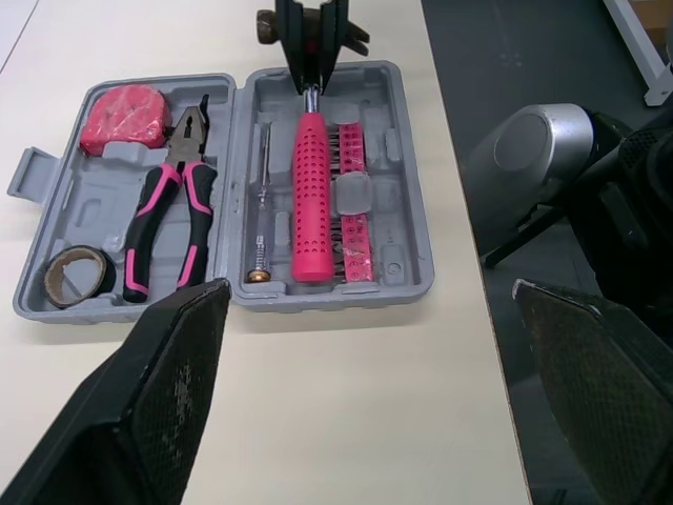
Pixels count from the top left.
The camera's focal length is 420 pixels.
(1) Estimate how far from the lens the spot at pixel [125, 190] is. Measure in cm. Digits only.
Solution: 28.0
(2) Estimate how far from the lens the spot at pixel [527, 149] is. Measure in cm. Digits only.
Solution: 36.3
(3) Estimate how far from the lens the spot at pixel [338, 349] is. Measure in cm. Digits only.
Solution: 23.6
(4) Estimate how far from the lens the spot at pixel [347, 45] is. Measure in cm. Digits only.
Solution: 26.4
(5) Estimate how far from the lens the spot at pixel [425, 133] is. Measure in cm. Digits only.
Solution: 30.6
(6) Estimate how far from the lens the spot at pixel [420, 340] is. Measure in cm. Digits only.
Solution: 23.5
